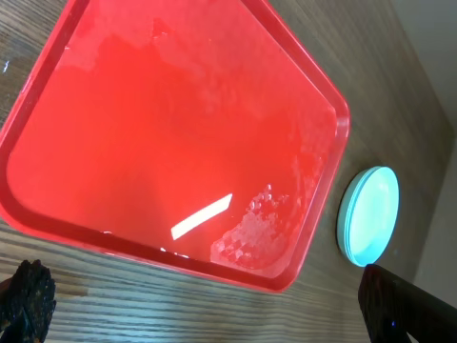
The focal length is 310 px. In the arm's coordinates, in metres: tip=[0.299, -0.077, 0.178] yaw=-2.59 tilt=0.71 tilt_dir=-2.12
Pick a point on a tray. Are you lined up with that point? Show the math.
Tray: pixel (164, 158)
Spot straight below the gripper: (60, 183)
Offset right in the picture: about 0.095 m
Offset up in the picture: about 0.015 m
Picture right, in the arm's axes = (cos(yaw), sin(yaw)) = (cos(-2.59), sin(-2.59)) = (-0.852, -0.524)
Picture up, in the arm's axes = (-sin(yaw), cos(yaw)) = (0.524, -0.852)
Move = offset right * picture right + offset up * picture up = 0.095 * (-0.852, -0.524) + 0.015 * (0.524, -0.852) = (-0.073, -0.063) m
Goal = tip + move = (0.299, -0.077) + (-0.073, -0.063) = (0.226, -0.140) m
Length of the move = sqrt((-0.073)^2 + (-0.063)^2) = 0.096 m
Lined up (within 0.02 m)? 0.096 >= 0.02, so no
